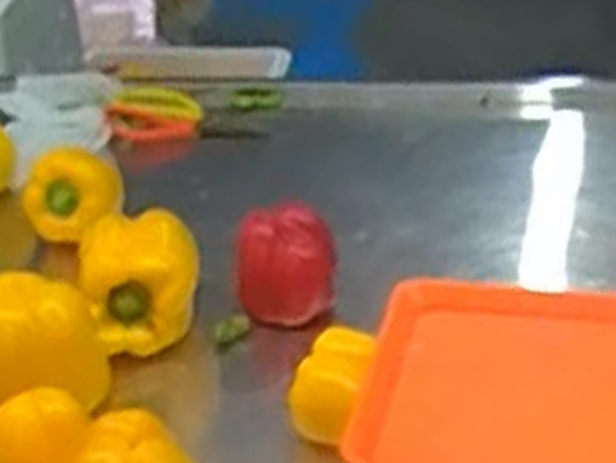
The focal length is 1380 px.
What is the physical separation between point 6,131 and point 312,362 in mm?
521

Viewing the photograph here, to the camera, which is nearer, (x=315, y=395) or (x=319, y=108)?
(x=315, y=395)

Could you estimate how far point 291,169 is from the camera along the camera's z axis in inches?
50.19

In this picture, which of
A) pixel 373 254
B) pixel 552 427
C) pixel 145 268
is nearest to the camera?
pixel 552 427

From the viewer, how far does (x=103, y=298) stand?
1020 mm

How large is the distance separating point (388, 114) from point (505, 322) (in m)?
0.484

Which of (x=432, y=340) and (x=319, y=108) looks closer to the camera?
(x=432, y=340)

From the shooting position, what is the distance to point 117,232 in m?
1.040

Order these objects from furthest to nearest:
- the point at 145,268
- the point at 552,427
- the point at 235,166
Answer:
1. the point at 235,166
2. the point at 145,268
3. the point at 552,427

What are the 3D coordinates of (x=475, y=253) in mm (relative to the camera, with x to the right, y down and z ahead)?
(140, 18, 1156)

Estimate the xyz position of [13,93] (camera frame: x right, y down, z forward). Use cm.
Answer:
(-29.0, -13.6, 135.7)

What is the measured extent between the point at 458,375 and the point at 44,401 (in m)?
0.257

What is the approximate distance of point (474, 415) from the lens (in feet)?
2.587

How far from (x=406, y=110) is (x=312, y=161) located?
0.342 feet

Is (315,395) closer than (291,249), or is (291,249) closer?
(315,395)

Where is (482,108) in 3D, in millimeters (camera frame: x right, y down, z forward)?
(161, -113, 1275)

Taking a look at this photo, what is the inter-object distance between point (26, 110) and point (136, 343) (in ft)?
1.314

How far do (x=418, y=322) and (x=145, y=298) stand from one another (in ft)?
0.898

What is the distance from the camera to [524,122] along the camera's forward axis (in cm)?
123.7

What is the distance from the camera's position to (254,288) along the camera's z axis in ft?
3.396

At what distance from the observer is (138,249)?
40.43 inches

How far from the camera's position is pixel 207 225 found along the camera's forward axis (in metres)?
1.249

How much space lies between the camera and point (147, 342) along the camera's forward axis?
103.3 centimetres
